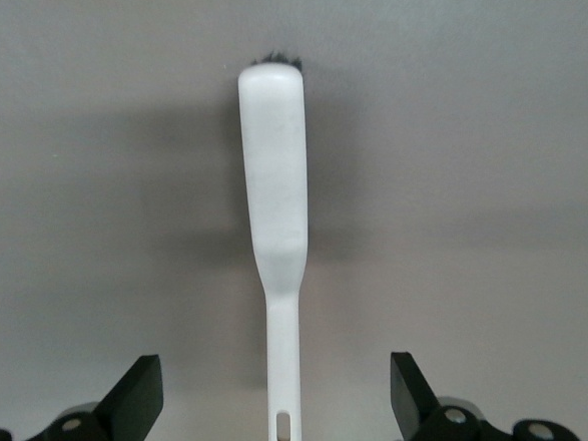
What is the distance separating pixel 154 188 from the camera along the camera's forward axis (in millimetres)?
301

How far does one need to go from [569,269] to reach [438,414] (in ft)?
0.918

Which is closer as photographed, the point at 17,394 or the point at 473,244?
the point at 473,244

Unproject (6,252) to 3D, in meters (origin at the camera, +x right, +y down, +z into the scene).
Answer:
(-0.242, 0.027, 0.328)

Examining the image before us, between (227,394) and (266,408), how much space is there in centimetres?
4.1

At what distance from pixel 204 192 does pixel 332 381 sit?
8.43 inches

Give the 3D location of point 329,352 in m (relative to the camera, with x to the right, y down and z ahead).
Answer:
(0.032, 0.121, 0.354)

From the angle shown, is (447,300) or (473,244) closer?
(473,244)

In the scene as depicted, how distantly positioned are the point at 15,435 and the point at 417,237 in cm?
45.4

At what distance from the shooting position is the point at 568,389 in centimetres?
36.0

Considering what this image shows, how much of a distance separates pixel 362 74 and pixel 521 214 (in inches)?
6.50

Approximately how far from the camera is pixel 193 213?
1.009 feet

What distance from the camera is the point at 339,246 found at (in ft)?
1.027

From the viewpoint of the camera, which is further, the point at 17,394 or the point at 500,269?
the point at 17,394

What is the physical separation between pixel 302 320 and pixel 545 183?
0.223 meters

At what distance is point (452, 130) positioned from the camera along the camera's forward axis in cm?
27.4

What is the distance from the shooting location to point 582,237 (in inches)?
11.86

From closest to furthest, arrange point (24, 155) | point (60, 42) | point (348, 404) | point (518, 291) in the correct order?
1. point (60, 42)
2. point (24, 155)
3. point (518, 291)
4. point (348, 404)

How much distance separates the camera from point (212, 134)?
0.928 feet

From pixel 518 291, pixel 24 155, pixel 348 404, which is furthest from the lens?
pixel 348 404

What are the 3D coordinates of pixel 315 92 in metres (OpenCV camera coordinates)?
(0.015, -0.089, 0.268)

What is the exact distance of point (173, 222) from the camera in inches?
12.24

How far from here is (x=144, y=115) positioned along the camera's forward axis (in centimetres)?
27.9
